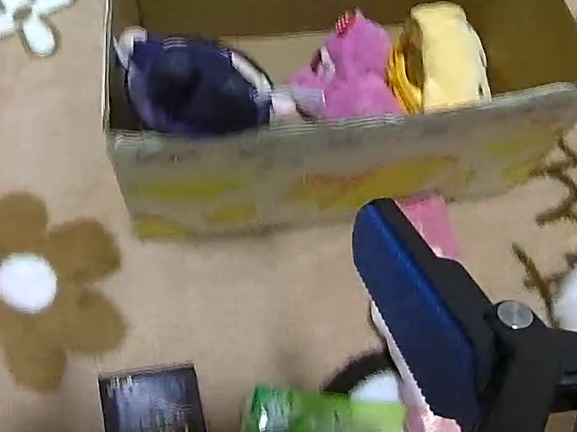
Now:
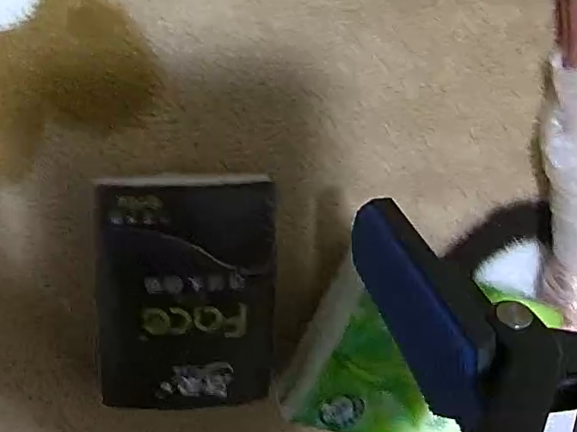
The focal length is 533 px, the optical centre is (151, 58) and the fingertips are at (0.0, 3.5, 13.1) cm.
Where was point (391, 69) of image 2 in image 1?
[262, 299]
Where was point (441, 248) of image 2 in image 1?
[316, 388]
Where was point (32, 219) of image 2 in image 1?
[65, 409]
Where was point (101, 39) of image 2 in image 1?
[94, 309]
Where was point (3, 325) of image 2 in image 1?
out of view
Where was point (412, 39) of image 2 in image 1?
[272, 280]
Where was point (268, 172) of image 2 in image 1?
[197, 365]
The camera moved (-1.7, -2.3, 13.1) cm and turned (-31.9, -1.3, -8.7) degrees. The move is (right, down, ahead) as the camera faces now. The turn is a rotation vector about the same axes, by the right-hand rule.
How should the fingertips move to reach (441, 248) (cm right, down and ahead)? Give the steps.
Same point in image 1: (316, 388)
Lens distortion: too large to triangulate
Estimated depth ≈ 13.8 cm
Right of the camera ≈ 8.9 cm
Down from the camera ≈ 5.8 cm
Offset = (right, down, depth) - fingertips = (8.9, 5.8, 13.8) - (0.0, 3.5, 13.1) = (8.9, 2.3, 0.7) cm
If I closed now, would that point be between the fingertips? no
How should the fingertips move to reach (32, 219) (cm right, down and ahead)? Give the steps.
Same point in image 1: (65, 409)
Lens distortion: too large to triangulate
Estimated depth ≈ 14.5 cm
Right of the camera ≈ -3.4 cm
Down from the camera ≈ 4.6 cm
Offset = (right, down, depth) - fingertips = (-3.4, 4.6, 14.5) - (0.0, 3.5, 13.1) = (-3.4, 1.1, 1.4) cm
If I closed now, would that point be between the fingertips? maybe
